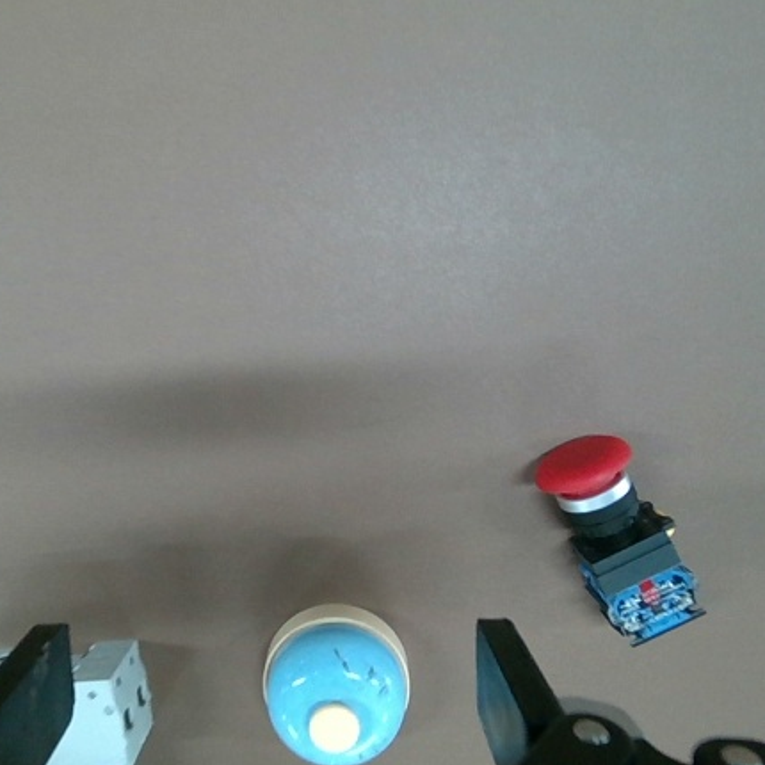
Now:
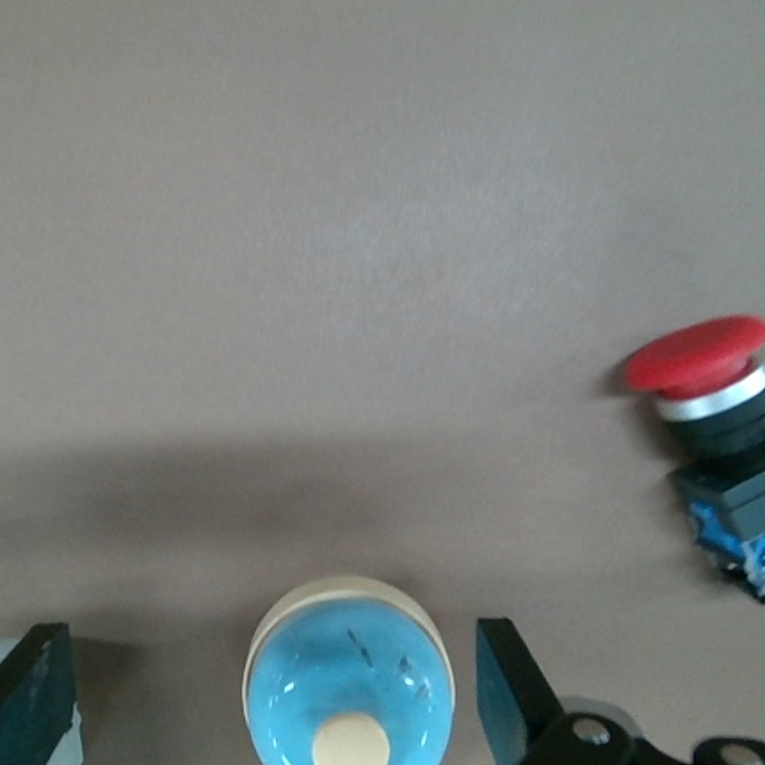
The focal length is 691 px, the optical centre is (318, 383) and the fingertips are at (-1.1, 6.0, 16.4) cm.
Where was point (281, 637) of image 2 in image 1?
[290, 649]
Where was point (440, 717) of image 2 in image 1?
[397, 706]
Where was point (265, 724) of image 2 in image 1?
[278, 706]
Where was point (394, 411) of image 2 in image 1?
[370, 490]
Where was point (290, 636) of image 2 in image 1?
[296, 648]
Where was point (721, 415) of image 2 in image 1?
[597, 511]
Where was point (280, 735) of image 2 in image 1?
[288, 714]
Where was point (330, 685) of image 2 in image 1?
[321, 684]
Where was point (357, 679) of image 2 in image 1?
[340, 681]
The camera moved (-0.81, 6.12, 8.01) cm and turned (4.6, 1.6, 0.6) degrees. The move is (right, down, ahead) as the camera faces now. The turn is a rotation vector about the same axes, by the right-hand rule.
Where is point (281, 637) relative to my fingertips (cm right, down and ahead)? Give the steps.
In image 1: (290, 649)
Lens distortion: small
Corrected for the turn = (290, 649) rotated by (-4.6, -1.6, -0.6) degrees = (272, 716)
Disparity in y = 716 - 637 = 79 px
Pixels from centre = 716 - 383 = 333 px
Depth = (focal length * move down - pixels from centre * move ahead) / disparity = (691 * 6.12 - 333 * 8.01) / 79 = (4228.92 - 2667.33) / 79 = 1561.59 / 79 = 19.8 cm
Right of the camera = (x - centre x) * depth / focal length = (281 - 318) * 19.8 / 691 = -1.1 cm
Down from the camera = (y - centre y) * depth / focal length = (637 - 383) * 19.8 / 691 = 7.3 cm
From the fingertips = (right, down, depth) - fingertips = (-1.1, 7.3, 19.8) - (-1.1, 6.0, 16.4) = (0.0, 1.3, 3.4) cm
Would the fingertips close on that exact spot? no
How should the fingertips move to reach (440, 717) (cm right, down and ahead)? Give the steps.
In image 1: (397, 706)
Lens distortion: small
Corrected for the turn = (397, 706) rotated by (-4.6, -1.6, -0.6) degrees = (384, 775)
Disparity in y = 775 - 717 = 58 px
Pixels from centre = 775 - 383 = 392 px
Depth = (focal length * move down - pixels from centre * move ahead) / disparity = (691 * 6.12 - 392 * 8.01) / 58 = (4228.92 - 3139.92) / 58 = 1089 / 58 = 18.8 cm
Right of the camera = (x - centre x) * depth / focal length = (440 - 318) * 18.8 / 691 = 3.3 cm
Down from the camera = (y - centre y) * depth / focal length = (717 - 383) * 18.8 / 691 = 9.1 cm
From the fingertips = (right, down, depth) - fingertips = (3.3, 9.1, 18.8) - (-1.1, 6.0, 16.4) = (4.4, 3.1, 2.4) cm
Would the fingertips close on that exact spot? no
